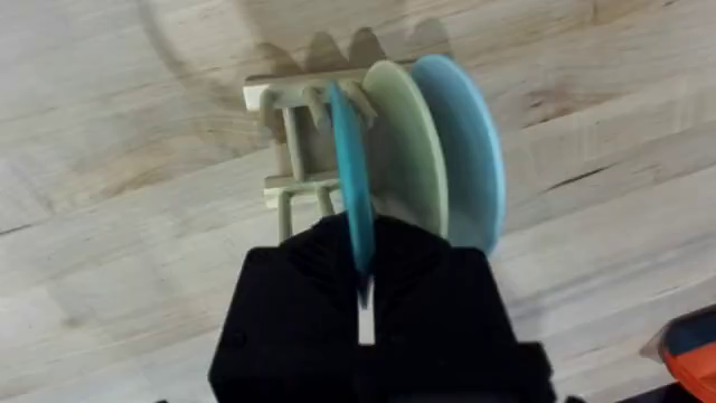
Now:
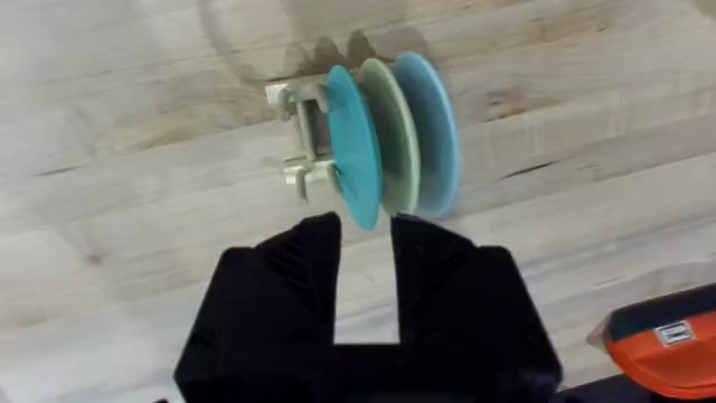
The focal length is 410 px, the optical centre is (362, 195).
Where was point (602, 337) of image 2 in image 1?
[658, 349]
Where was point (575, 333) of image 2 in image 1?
[628, 345]
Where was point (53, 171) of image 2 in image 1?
[5, 231]
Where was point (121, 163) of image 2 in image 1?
[87, 215]
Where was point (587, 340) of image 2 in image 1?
[641, 353]
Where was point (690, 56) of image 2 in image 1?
out of view
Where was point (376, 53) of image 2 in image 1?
[387, 54]
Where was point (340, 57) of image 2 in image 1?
[343, 65]
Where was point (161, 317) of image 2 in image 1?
[159, 375]
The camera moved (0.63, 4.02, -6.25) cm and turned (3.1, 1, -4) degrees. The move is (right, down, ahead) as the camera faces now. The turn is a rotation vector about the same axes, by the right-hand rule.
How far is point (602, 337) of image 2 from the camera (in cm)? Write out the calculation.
Match in image 1: (658, 349)
Lens distortion: small
With the camera's turn undone = (658, 349) rotated by (-3.1, -1, 4) degrees = (642, 393)
Shift in y = 393 − 337 = 56 px
Pixels from centre = 393 − 195 = 198 px
Depth = (focal length × move down − pixels from centre × move ahead) ÷ shift = (410 × 4.02 − 198 × (-6.25)) ÷ 56 = (1648.2 − (-1237.5)) ÷ 56 = 2885.7 ÷ 56 = 51.5 cm
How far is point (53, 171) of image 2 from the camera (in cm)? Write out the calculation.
Match in image 1: (5, 231)
Lens distortion: small
With the camera's turn undone = (5, 231) rotated by (-3.1, -1, 4) degrees = (-12, 228)
Shift in x = -12 − 53 = -65 px
Pixels from centre = -12 − 362 = -374 px
Depth = (focal length × move right − pixels from centre × move ahead) ÷ shift = (410 × 0.63 − (-374) × (-6.25)) ÷ (-65) = (258.3 − 2337.5) ÷ (-65) = -2079.2 ÷ (-65) = 32.0 cm
